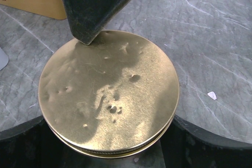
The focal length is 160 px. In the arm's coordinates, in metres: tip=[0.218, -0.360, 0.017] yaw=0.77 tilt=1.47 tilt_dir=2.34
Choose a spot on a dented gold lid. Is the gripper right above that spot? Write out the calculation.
Dented gold lid: at (108, 91)
Going straight down, the gripper lands at: (113, 107)
Offset right in the picture ≈ -0.003 m
Offset up in the picture ≈ -0.022 m, ignoring height (the point only appears above the landing spot because of the viewpoint)
Picture right, in the arm's axes = (cos(yaw), sin(yaw)) = (cos(0.77), sin(0.77)) = (0.718, 0.696)
Picture up, in the arm's axes = (-sin(yaw), cos(yaw)) = (-0.696, 0.718)
Move = offset right × picture right + offset up × picture up = -0.003 × (0.718, 0.696) + (-0.022) × (-0.696, 0.718) = (0.013, -0.018) m
Goal = tip + move = (0.218, -0.360) + (0.013, -0.018) = (0.231, -0.378) m
Length of the move = √(0.013² + (-0.018)²) = 0.022 m
Lined up (within 0.02 m)? 0.022 ≥ 0.02, so no
